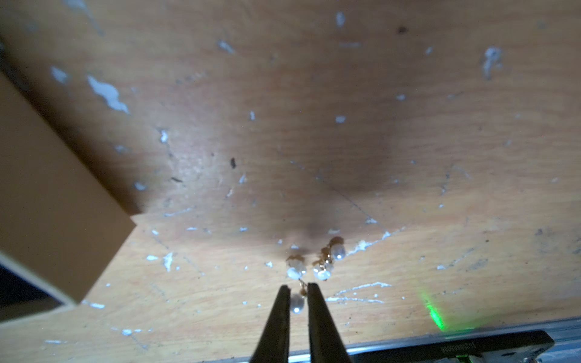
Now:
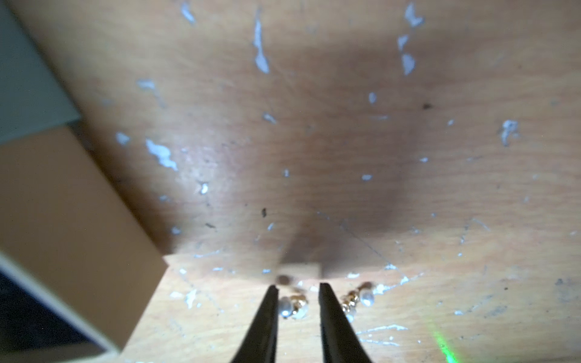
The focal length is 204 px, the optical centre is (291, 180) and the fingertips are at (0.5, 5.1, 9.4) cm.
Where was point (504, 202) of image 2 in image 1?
[486, 146]
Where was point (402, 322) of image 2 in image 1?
[386, 279]
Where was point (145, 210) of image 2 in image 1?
[102, 163]
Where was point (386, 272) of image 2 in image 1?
[367, 226]
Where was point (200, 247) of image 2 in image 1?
[169, 205]
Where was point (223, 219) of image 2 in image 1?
[189, 172]
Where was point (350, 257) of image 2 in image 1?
[329, 212]
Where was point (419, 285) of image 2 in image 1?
[401, 240]
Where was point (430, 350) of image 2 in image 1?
[414, 305]
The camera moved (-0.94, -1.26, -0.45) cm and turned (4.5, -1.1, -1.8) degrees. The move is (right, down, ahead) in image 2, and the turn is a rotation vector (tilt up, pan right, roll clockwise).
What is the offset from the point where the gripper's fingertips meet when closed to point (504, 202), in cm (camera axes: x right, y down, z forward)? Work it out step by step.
Same point in image 1: (486, 146)
Lens distortion: small, but non-square pixels can throw off triangulation
Depth ≈ 8.6 cm
Right of the camera = (x − centre x) × depth ÷ focal length = (504 − 291) × 8.6 ÷ 204 = 9.0 cm
Down from the camera = (y − centre y) × depth ÷ focal length = (202 − 180) × 8.6 ÷ 204 = 0.9 cm
Offset = (right, down, depth) − fingertips = (9.0, 0.9, 8.6) − (0.5, 5.1, 9.4) = (8.5, -4.2, -0.8) cm
Is that point where the fingertips would close? no
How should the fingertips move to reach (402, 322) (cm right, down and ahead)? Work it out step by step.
Same point in image 1: (386, 279)
Lens distortion: small, but non-square pixels can throw off triangulation
Depth ≈ 12.6 cm
Right of the camera ≈ 6.9 cm
Down from the camera ≈ 8.2 cm
Offset = (right, down, depth) − fingertips = (6.9, 8.2, 12.6) − (0.5, 5.1, 9.4) = (6.4, 3.1, 3.2) cm
Is that point where the fingertips would close? no
